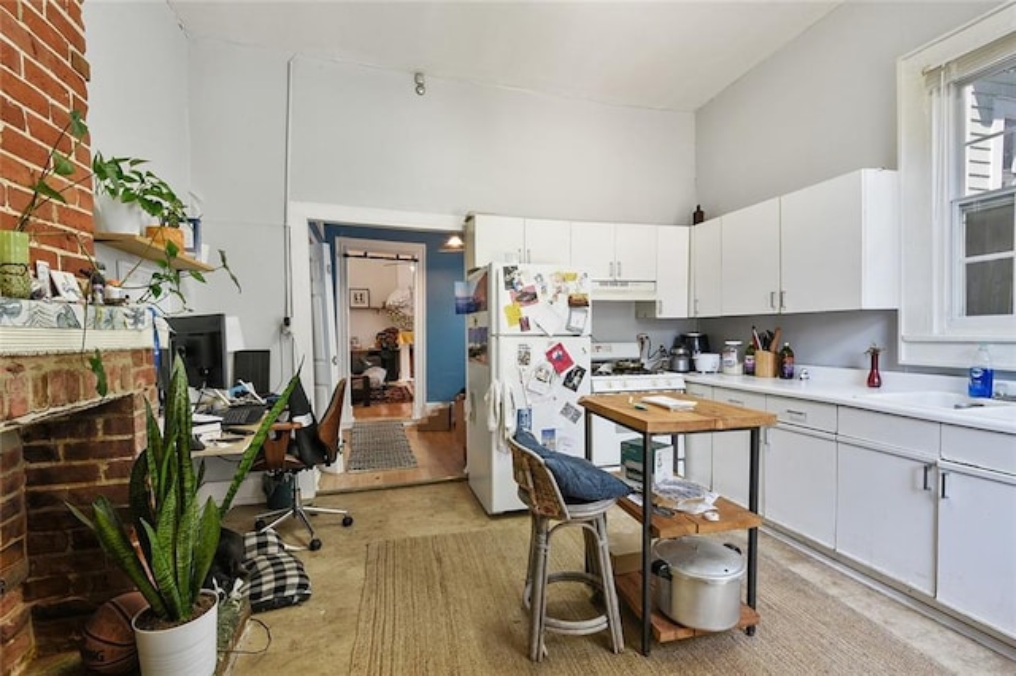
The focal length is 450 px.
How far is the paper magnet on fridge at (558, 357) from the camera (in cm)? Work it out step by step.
Opposite edges: (550, 346), (567, 371)
Real span ≈ 19.8 cm
Span in the image = √((567 − 550)² + (371 − 346)²) = 30 px
Distance from the camera = focal length × real span / span in the image = 450 × 19.8 / 30 = 297.0 cm
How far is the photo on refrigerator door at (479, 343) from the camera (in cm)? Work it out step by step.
Opposite edges: (479, 326), (478, 362)
Real span ≈ 25.1 cm
Span in the image = √((479 − 478)² + (362 − 326)²) = 36 px
Distance from the camera = focal length × real span / span in the image = 450 × 25.1 / 36 = 313.8 cm
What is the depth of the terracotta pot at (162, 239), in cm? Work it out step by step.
Opposite edges: (144, 235), (185, 241)
Real span ≈ 19.1 cm
Span in the image = √((185 − 144)² + (241 − 235)²) = 41 px
Distance from the camera = focal length × real span / span in the image = 450 × 19.1 / 41 = 209.6 cm
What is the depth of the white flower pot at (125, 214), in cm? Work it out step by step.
Opposite edges: (94, 215), (148, 215)
Real span ≈ 22.6 cm
Span in the image = 148 − 94 = 54 px
Distance from the camera = focal length × real span / span in the image = 450 × 22.6 / 54 = 188.3 cm
